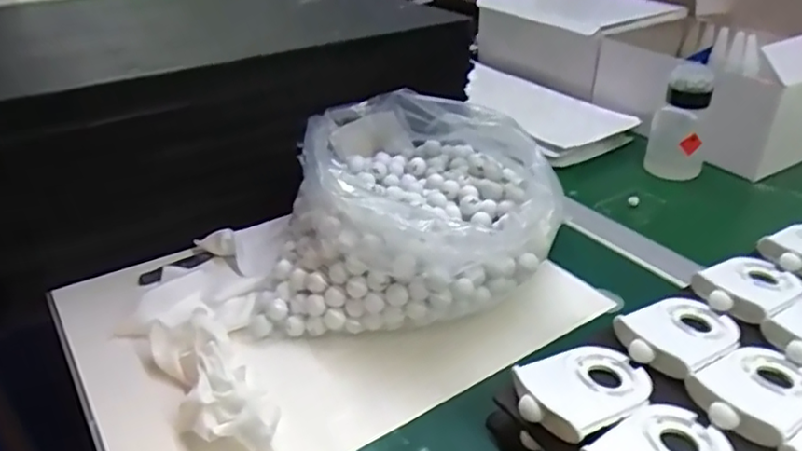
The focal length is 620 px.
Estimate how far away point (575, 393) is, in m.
0.363
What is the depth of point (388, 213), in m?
0.461
